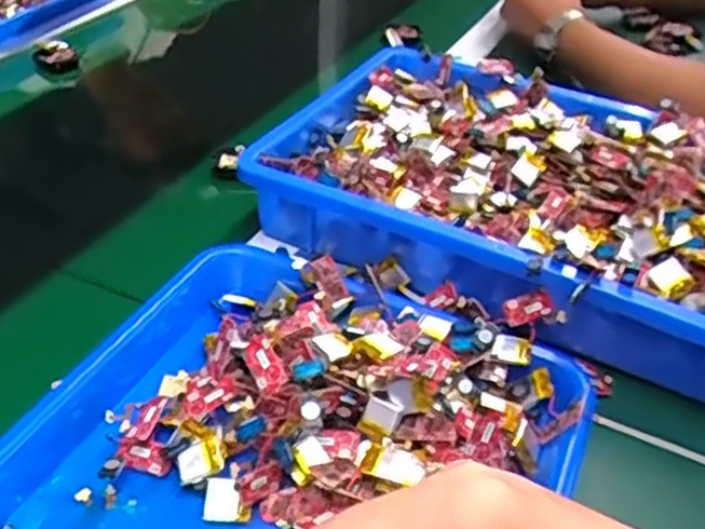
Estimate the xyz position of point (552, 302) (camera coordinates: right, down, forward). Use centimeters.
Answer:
(11.4, 2.2, 43.1)

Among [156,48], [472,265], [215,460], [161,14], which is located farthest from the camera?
[156,48]

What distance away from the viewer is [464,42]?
0.941m

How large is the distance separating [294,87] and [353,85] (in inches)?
64.69

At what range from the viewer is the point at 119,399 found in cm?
40.5

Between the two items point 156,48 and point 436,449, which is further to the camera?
point 156,48

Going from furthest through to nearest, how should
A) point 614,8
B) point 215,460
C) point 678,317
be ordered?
point 614,8
point 678,317
point 215,460

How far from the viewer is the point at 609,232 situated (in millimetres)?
509

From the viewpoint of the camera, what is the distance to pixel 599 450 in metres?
0.422

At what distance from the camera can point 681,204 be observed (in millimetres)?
494

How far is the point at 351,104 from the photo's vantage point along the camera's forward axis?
1.934 ft

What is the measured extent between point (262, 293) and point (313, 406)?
0.143m

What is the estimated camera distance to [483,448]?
37.2 cm

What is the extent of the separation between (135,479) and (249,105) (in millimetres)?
1992

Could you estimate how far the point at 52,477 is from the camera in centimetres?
36.5

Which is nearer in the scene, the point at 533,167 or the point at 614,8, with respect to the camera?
the point at 533,167

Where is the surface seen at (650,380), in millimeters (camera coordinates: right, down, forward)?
(174, 68, 443)

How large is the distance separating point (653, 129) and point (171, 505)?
0.436m

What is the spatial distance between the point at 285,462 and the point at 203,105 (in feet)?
6.660

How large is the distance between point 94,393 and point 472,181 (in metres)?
0.298

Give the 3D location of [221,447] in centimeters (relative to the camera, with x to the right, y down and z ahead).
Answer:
(-6.6, 9.2, 37.7)

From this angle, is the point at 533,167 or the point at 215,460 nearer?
the point at 215,460

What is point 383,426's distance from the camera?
37.5 cm
